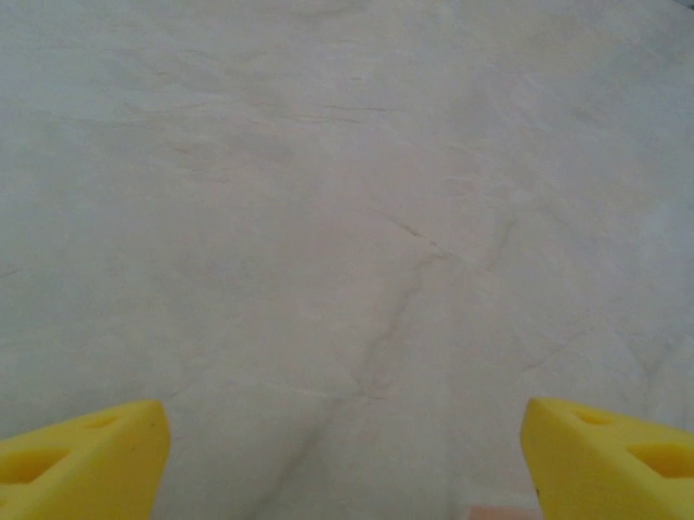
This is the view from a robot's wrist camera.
Question: What is the distance between the table at pixel [347, 195] and the spot at pixel [490, 352], measured point to point? Roughly is fine.
Answer: 9 cm.

Question: Quick one: depth of the table at pixel [347, 195]? Roughly is fine.
Answer: 16 cm.

Question: Between the spot at pixel [490, 352] and the spot at pixel [25, 385], which is at greater depth?
Answer: The spot at pixel [490, 352].

Question: what depth is the spot at pixel [320, 407] at
Roughly is fine.
Answer: 13 cm.

Question: Estimate how far from the lens the spot at pixel [247, 208] is. Roughly is fine.
Answer: 14 cm.

